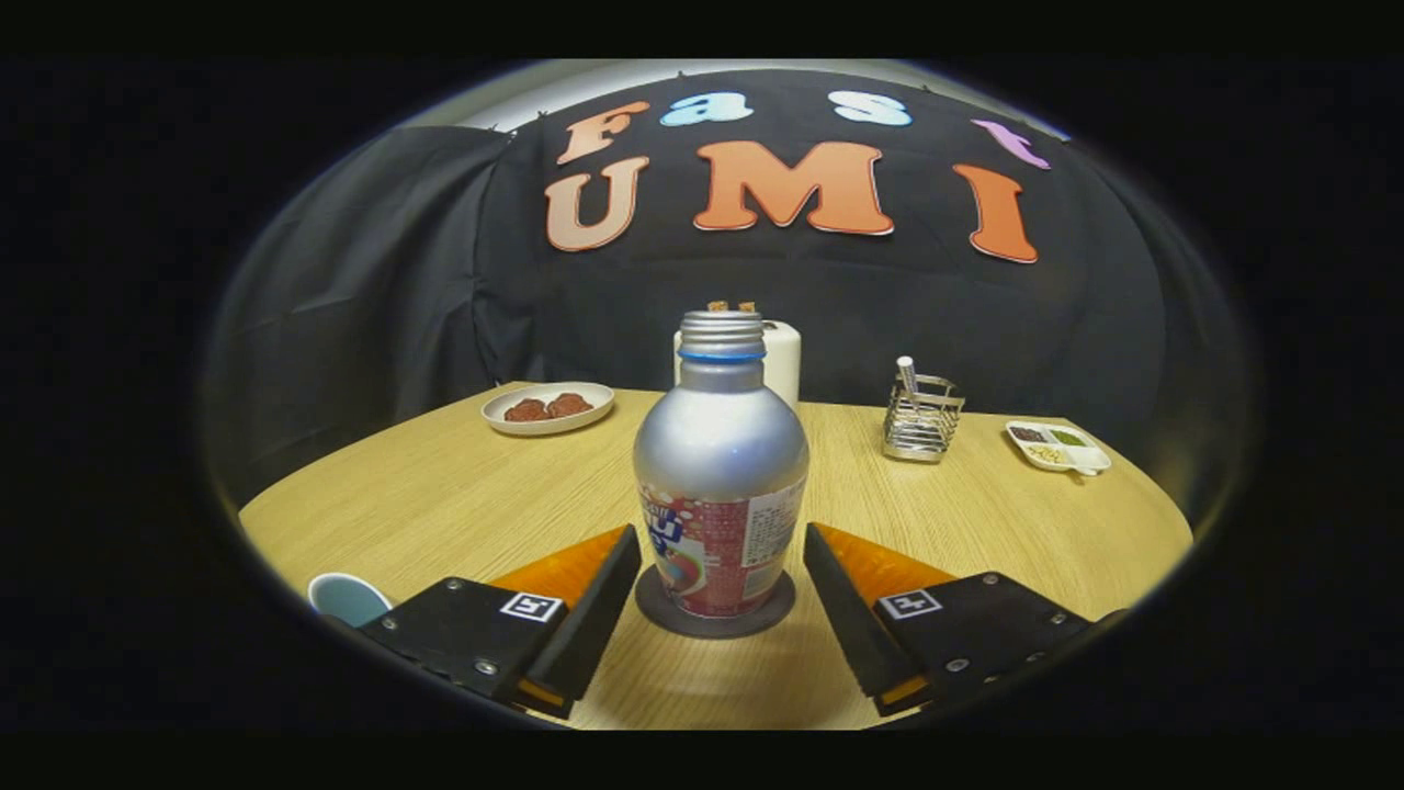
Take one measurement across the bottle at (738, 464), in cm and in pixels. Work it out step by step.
Physical span ~ 6.1 cm
Edges: (634, 464), (807, 464)
Apparent span = 807 - 634 = 173 px
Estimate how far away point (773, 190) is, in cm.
53.1
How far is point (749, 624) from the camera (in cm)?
14.8
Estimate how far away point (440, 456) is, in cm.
33.5
